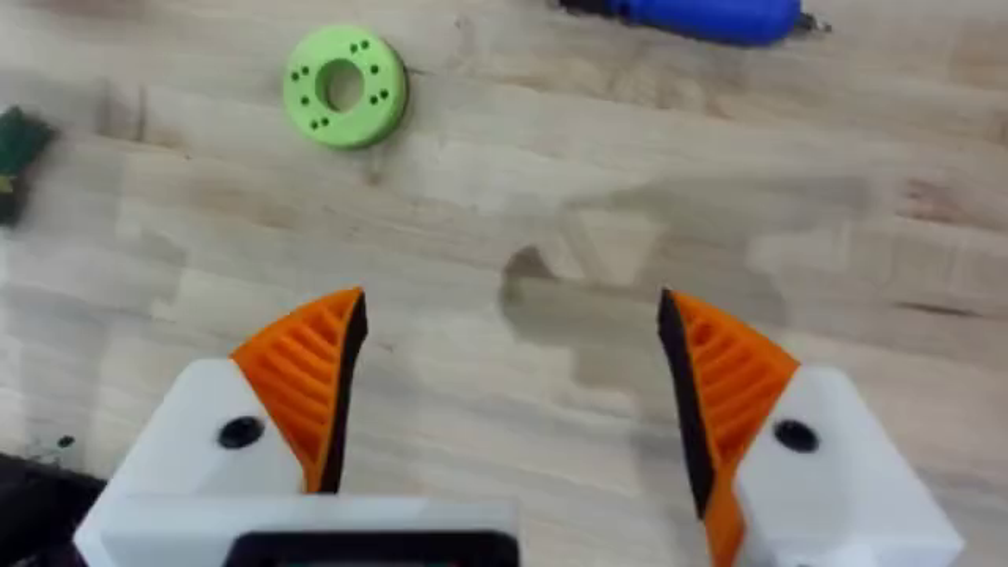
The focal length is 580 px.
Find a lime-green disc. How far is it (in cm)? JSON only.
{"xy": [348, 128], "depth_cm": 41.8}
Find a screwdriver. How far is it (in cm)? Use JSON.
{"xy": [741, 22], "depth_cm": 35.6}
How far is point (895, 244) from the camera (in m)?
0.394
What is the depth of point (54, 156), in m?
0.475
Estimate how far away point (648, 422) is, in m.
0.428
